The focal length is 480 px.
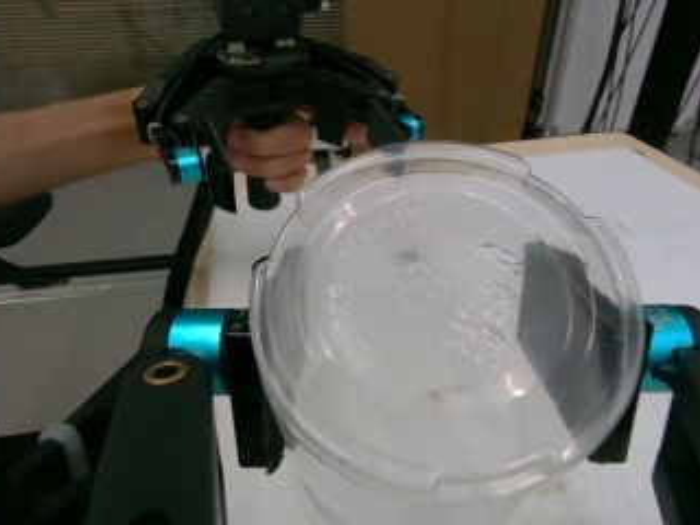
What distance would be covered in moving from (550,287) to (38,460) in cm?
8.1

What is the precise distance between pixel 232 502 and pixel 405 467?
8.07 inches

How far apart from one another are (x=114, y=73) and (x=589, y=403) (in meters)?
2.50

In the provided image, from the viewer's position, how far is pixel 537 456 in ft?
0.23

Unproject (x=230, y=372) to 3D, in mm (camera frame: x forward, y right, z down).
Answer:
(85, -21, 20)

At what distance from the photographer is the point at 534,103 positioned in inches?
84.32

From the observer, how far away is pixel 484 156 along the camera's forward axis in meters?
0.09

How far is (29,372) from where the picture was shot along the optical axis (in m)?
1.20

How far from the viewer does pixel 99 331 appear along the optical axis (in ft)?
4.31

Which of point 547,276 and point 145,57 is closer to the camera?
point 547,276

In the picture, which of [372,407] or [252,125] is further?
[252,125]

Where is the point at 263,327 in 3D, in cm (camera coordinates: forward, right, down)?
(8.0, -1.4, 1.1)

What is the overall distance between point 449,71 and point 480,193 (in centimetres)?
194.9

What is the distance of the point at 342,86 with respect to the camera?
0.26 m

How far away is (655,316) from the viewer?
0.08 meters

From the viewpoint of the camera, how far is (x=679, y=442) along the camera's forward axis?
0.07 metres

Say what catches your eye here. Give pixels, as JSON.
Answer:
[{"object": "single see-through cup", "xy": [449, 327]}]

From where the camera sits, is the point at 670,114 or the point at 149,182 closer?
the point at 670,114
